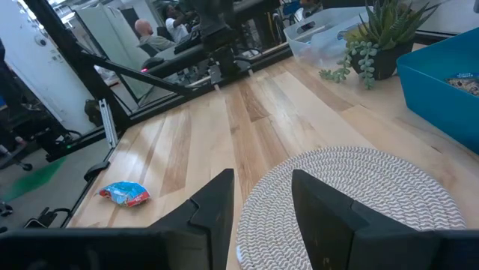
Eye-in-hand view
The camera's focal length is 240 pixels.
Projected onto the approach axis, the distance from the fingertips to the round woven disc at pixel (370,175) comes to 12.5 centimetres.
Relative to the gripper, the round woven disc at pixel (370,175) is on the right.
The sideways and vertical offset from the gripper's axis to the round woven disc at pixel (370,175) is 12.3 centimetres right and 6.9 centimetres down.
